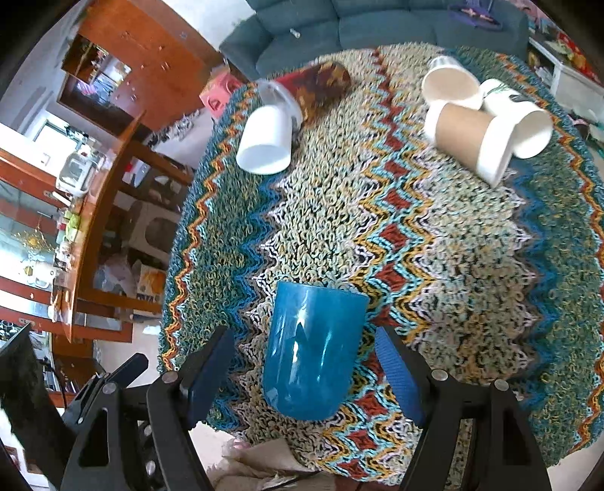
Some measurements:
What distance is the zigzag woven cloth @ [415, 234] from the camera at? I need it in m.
0.191 m
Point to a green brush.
No green brush in view, so I can't say.
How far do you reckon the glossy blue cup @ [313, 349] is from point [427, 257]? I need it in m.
0.123 m
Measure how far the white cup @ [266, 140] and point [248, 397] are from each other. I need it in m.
0.286 m
